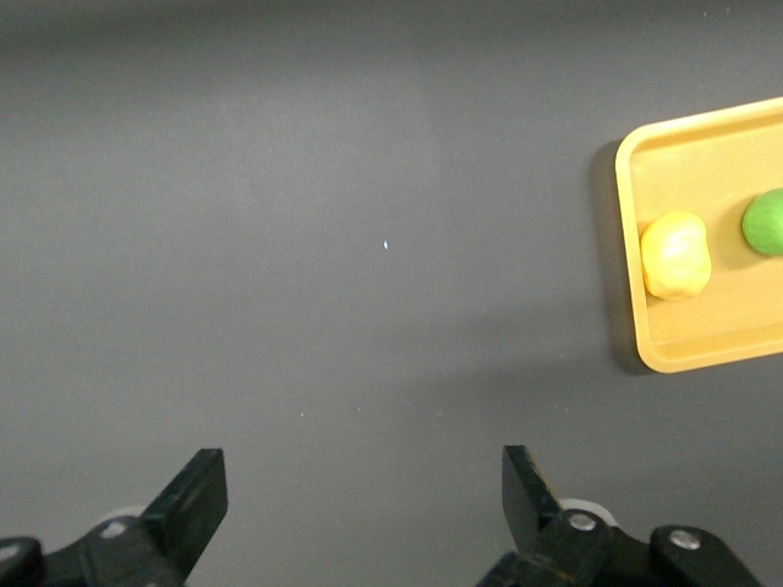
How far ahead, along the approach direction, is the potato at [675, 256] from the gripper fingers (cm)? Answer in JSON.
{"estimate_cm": 31.6}

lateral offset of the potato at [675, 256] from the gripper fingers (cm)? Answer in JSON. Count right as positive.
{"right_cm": 29.1}

